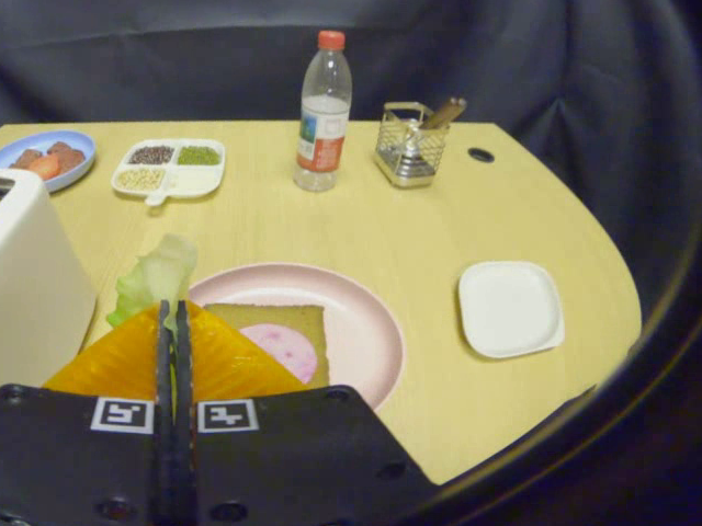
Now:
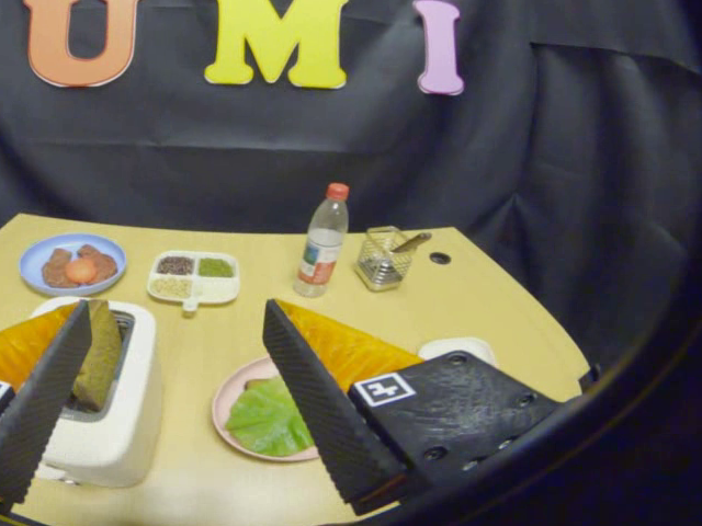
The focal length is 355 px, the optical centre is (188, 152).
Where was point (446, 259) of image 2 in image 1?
[489, 157]
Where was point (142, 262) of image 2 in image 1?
[113, 154]
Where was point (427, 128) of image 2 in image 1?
[450, 11]
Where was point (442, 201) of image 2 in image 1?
[479, 93]
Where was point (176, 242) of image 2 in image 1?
[158, 132]
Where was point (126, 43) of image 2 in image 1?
out of view
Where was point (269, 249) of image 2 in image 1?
[269, 135]
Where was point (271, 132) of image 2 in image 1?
[267, 11]
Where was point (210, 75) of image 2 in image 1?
out of view
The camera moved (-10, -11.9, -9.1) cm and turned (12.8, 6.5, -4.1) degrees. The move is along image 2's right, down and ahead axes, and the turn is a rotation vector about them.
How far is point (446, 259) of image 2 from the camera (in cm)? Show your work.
Same point in image 1: (489, 157)
Lens distortion: too large to triangulate
Estimated depth ~ 60.9 cm
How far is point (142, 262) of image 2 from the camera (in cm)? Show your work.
Same point in image 1: (113, 154)
Lens distortion: too large to triangulate
Estimated depth ~ 66.2 cm
